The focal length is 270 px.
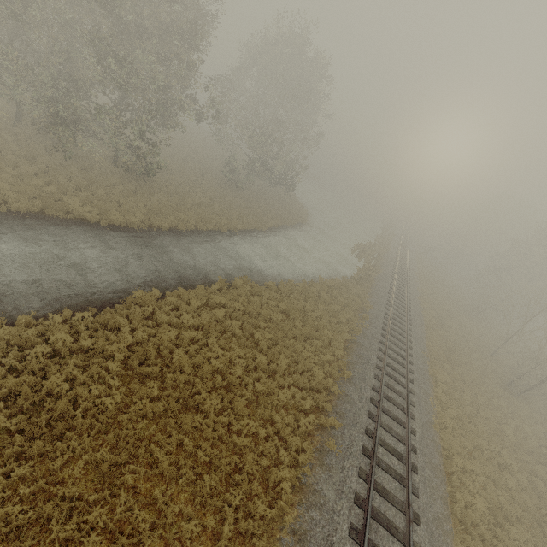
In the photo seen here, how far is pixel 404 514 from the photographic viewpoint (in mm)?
9672

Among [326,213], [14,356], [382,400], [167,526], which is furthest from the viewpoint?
[326,213]

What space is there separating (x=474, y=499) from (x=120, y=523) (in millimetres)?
14773

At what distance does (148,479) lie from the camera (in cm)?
789

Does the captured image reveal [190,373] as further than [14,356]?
Yes

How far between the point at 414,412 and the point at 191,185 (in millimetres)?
25691

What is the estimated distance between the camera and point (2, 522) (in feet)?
20.1

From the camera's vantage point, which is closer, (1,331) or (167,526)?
(167,526)

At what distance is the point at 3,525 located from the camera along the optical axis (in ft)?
19.2

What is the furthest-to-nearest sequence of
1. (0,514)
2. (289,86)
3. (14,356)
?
(289,86) → (14,356) → (0,514)

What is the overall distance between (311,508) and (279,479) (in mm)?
1253

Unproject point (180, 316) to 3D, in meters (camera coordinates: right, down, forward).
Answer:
(-4.56, 2.12, 13.45)

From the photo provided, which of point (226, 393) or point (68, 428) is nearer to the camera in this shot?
point (68, 428)

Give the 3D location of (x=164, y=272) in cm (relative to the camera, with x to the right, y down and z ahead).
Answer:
(-627, -7, 1574)

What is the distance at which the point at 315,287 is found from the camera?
21.9 meters

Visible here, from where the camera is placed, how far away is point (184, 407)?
9984 millimetres

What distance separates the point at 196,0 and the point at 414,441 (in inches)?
1153

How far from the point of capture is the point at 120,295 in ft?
42.3

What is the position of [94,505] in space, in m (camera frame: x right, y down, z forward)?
(-4.57, 5.93, 6.98)

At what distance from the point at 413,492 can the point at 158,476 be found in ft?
30.8

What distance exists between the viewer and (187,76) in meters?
19.4
